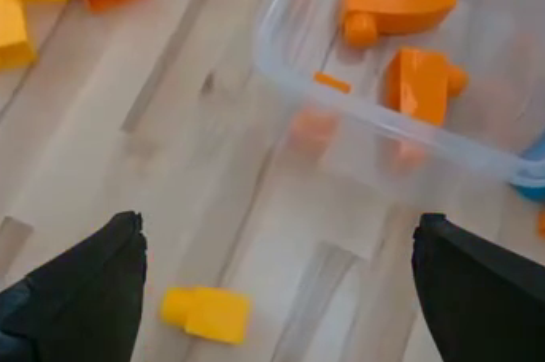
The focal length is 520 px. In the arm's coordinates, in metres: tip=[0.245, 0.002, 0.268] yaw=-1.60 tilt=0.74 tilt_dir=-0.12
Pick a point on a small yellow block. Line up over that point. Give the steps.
Small yellow block: pixel (204, 313)
Spot straight below the gripper: (219, 319)
Error right in the picture ≈ -0.011 m
Error up in the picture ≈ 0.003 m
Picture right, in the arm's axes = (cos(yaw), sin(yaw)) = (cos(-1.60), sin(-1.60)) = (-0.029, -1.000)
Picture up, in the arm's axes = (-sin(yaw), cos(yaw)) = (1.000, -0.029)
Move = error right × picture right + error up × picture up = -0.011 × (-0.029, -1.000) + 0.003 × (1.000, -0.029) = (0.003, 0.011) m
Target = tip + move = (0.245, 0.002) + (0.003, 0.011) = (0.248, 0.013) m
Length of the move = √(0.003² + 0.011²) = 0.011 m
Lined up before the move (within 0.02 m)? 0.011 < 0.02, so yes
